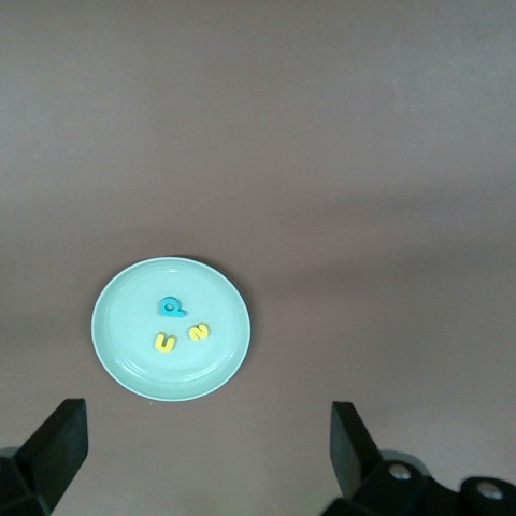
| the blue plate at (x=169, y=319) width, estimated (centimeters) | 19.8 |
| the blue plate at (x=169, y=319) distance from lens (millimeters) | 541 |
